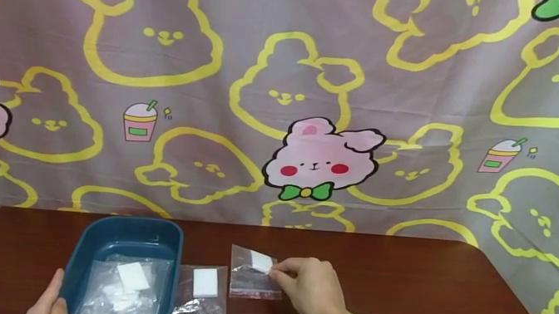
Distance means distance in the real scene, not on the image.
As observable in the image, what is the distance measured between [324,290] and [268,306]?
135 mm

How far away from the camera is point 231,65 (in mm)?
574

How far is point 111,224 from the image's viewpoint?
653mm

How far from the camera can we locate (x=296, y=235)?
2.627 feet

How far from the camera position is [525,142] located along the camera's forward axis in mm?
720

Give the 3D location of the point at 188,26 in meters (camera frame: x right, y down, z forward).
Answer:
(-0.128, -0.201, 0.548)

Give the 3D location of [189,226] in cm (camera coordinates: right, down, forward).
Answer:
(-18.2, 15.7, 77.4)

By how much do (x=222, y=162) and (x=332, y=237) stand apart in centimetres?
29.8

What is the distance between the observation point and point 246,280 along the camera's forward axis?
22.85 inches

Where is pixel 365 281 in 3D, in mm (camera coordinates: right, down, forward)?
(156, 253, 722)

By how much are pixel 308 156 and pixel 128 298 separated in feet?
1.27

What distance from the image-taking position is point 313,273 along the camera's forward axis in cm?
53.1

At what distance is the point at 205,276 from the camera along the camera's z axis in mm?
642

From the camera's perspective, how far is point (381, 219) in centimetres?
79.5

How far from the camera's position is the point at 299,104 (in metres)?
0.63

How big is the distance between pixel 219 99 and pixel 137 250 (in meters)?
0.32
